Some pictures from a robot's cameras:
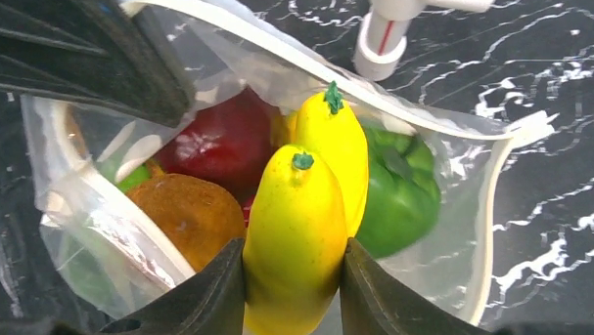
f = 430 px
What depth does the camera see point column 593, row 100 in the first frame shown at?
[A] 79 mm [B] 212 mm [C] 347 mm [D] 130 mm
[C]
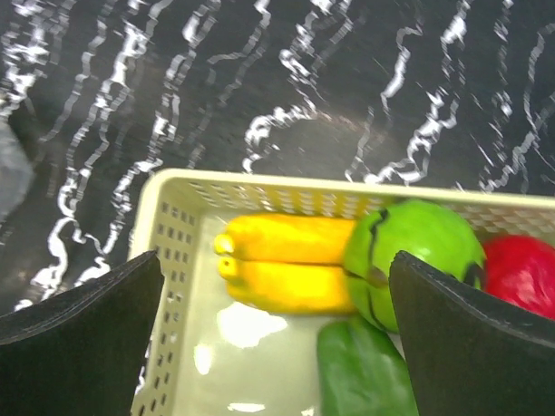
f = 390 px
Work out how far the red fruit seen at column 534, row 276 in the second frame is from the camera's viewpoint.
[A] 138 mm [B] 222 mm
[B]
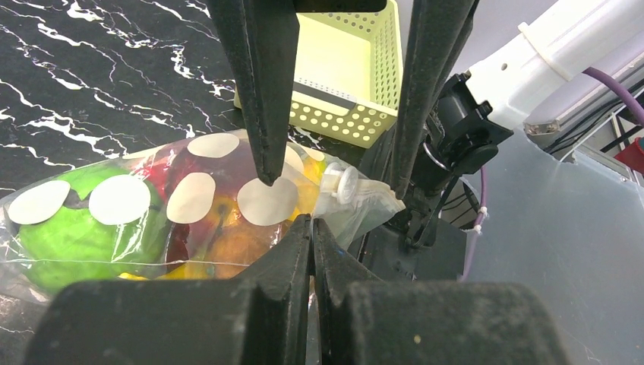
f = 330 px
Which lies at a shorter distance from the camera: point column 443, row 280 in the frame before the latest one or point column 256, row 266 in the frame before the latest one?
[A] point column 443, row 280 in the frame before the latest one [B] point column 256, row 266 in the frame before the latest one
[A]
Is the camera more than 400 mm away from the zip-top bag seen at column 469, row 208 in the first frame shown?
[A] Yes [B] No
[B]
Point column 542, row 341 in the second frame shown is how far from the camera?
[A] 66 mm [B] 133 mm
[A]
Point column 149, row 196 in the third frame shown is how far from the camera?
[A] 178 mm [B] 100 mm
[A]
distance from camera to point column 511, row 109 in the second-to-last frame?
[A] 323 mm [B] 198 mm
[A]
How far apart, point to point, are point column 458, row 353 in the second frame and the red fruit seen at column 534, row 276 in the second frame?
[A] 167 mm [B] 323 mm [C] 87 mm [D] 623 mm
[A]
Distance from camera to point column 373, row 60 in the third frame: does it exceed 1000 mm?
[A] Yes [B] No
[B]
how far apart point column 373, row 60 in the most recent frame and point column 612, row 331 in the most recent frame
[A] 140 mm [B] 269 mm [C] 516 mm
[C]
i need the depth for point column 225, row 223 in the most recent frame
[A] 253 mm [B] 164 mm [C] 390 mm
[B]
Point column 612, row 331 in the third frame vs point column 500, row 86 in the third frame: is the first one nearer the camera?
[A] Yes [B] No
[B]
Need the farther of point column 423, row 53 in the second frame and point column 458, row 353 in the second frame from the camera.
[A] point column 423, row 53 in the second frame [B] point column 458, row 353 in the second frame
[A]
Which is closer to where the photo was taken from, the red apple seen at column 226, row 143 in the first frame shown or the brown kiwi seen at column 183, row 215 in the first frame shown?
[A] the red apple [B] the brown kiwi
[B]
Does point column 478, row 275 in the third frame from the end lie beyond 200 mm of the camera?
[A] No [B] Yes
[B]
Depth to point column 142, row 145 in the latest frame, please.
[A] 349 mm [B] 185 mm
[A]
